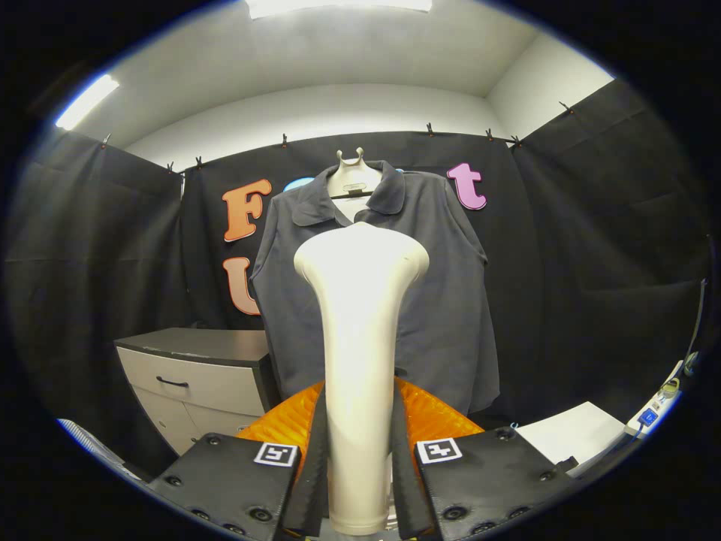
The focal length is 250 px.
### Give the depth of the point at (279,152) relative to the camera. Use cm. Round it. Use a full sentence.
Measured from the camera, the point at (279,152) is 117 cm away.

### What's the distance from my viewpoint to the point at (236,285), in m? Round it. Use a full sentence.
Along the camera's viewing axis, the point at (236,285) is 1.13 m out.

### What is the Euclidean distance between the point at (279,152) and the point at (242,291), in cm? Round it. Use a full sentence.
A straight line from the point at (279,152) to the point at (242,291) would be 89 cm long.

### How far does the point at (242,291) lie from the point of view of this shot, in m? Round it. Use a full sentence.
The estimated depth of the point at (242,291) from the camera is 1.12 m.

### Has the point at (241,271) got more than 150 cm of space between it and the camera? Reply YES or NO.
NO

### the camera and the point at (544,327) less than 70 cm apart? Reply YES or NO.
NO

